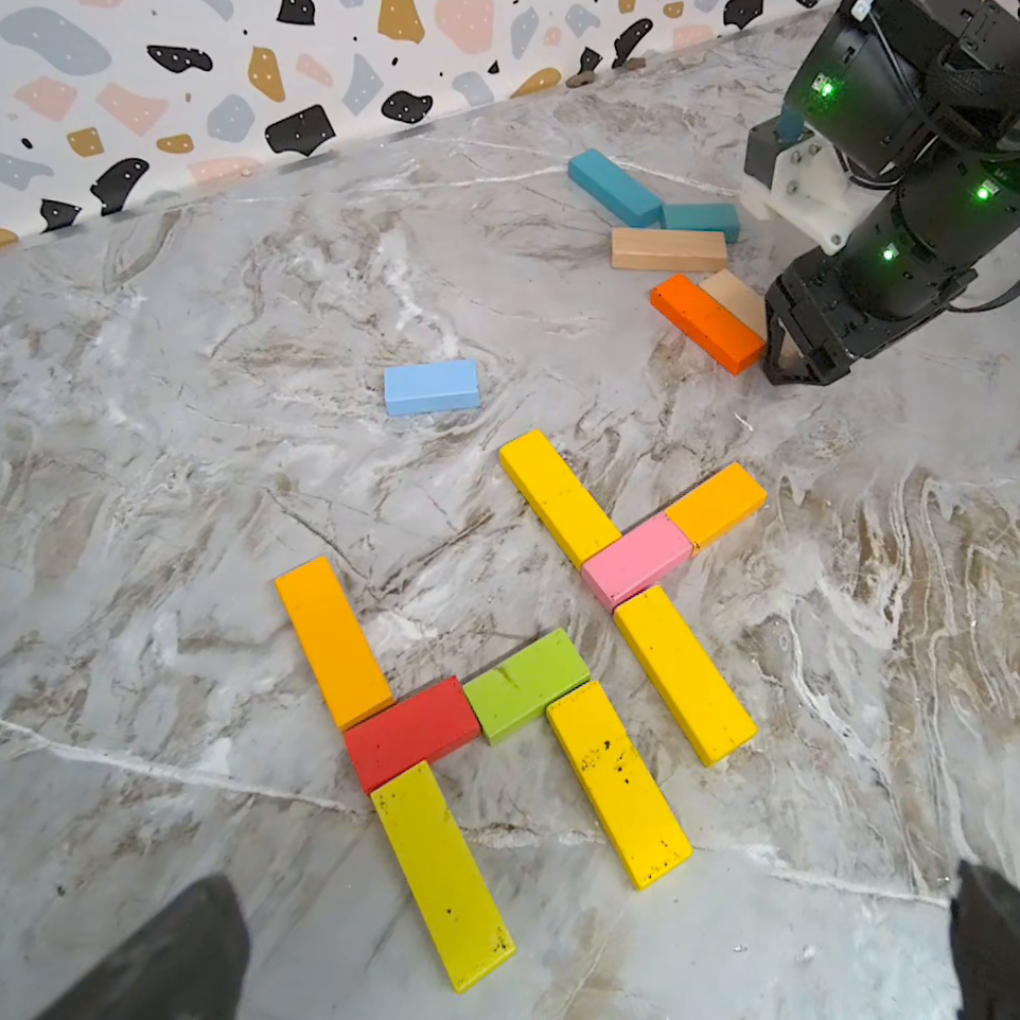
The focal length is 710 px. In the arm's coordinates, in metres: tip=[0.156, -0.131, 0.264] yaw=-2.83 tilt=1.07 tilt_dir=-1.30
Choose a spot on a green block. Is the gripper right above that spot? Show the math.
Green block: pixel (539, 674)
Where the gripper would land: (551, 990)
Gap right in the image ≈ -0.011 m
Gap up in the image ≈ 0.128 m
Image right, in the arm's axes = (cos(yaw), sin(yaw)) = (cos(-2.83), sin(-2.83)) = (-0.952, -0.307)
Image up, in the arm's axes = (-sin(yaw), cos(yaw)) = (0.307, -0.952)
Move = gap right × image right + gap up × image up = -0.011 × (-0.952, -0.307) + 0.128 × (0.307, -0.952) = (0.050, -0.118) m
New position = tip + move = (0.156, -0.131) + (0.050, -0.118) = (0.206, -0.249) m
Length of the move = √(0.050² + (-0.118)²) = 0.128 m
Lined up (within 0.02 m)? 0.128 ≥ 0.02, so no
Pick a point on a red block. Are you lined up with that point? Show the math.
Red block: pixel (426, 727)
Where the gripper would land: (551, 990)
Gap right in the image ≈ -0.064 m
Gap up in the image ≈ 0.101 m
Image right, in the arm's axes = (cos(yaw), sin(yaw)) = (cos(-2.83), sin(-2.83)) = (-0.952, -0.307)
Image up, in the arm's axes = (-sin(yaw), cos(yaw)) = (0.307, -0.952)
Move = gap right × image right + gap up × image up = -0.064 × (-0.952, -0.307) + 0.101 × (0.307, -0.952) = (0.092, -0.077) m
New position = tip + move = (0.156, -0.131) + (0.092, -0.077) = (0.248, -0.208) m
Length of the move = √(0.092² + (-0.077)²) = 0.120 m
Lined up (within 0.02 m)? 0.120 ≥ 0.02, so no
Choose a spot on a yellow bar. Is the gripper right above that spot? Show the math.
Yellow bar: pixel (461, 917)
Where the gripper would land: (551, 990)
Gap right in the image ≈ -0.039 m
Gap up in the image ≈ 0.024 m
Image right, in the arm's axes = (cos(yaw), sin(yaw)) = (cos(-2.83), sin(-2.83)) = (-0.952, -0.307)
Image up, in the arm's axes = (-sin(yaw), cos(yaw)) = (0.307, -0.952)
Move = gap right × image right + gap up × image up = -0.039 × (-0.952, -0.307) + 0.024 × (0.307, -0.952) = (0.044, -0.011) m
New position = tip + move = (0.156, -0.131) + (0.044, -0.011) = (0.200, -0.142) m
Length of the move = √(0.044² + (-0.011)²) = 0.045 m
Lined up (within 0.02 m)? 0.045 ≥ 0.02, so no
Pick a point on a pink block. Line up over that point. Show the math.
Pink block: pixel (652, 550)
Where the gripper would land: (551, 990)
Gap right in the image ≈ 0.050 m
Gap up in the image ≈ 0.197 m
Image right, in the arm's axes = (cos(yaw), sin(yaw)) = (cos(-2.83), sin(-2.83)) = (-0.952, -0.307)
Image up, in the arm's axes = (-sin(yaw), cos(yaw)) = (0.307, -0.952)
Move = gap right × image right + gap up × image up = 0.050 × (-0.952, -0.307) + 0.197 × (0.307, -0.952) = (0.013, -0.203) m
New position = tip + move = (0.156, -0.131) + (0.013, -0.203) = (0.169, -0.334) m
Length of the move = √(0.013² + (-0.203)²) = 0.203 m
Lined up already (within 0.02 m)? 0.203 ≥ 0.02, so no
